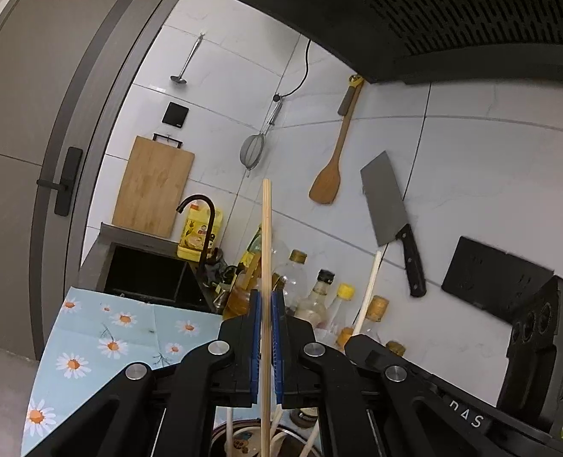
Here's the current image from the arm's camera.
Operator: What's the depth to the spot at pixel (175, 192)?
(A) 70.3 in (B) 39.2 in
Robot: B
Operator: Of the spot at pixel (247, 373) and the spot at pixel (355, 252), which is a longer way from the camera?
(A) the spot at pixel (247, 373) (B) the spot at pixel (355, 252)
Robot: B
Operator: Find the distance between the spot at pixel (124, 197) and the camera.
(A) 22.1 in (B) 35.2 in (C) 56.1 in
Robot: B
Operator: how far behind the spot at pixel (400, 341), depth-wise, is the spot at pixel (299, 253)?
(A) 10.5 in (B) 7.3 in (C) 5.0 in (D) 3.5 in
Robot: B
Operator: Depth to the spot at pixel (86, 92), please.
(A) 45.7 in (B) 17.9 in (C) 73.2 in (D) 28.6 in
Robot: D
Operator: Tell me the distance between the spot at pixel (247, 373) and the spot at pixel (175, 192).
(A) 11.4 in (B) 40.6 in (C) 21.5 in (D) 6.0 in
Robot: B
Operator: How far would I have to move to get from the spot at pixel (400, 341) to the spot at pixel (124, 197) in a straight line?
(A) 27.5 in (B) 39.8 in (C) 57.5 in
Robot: B
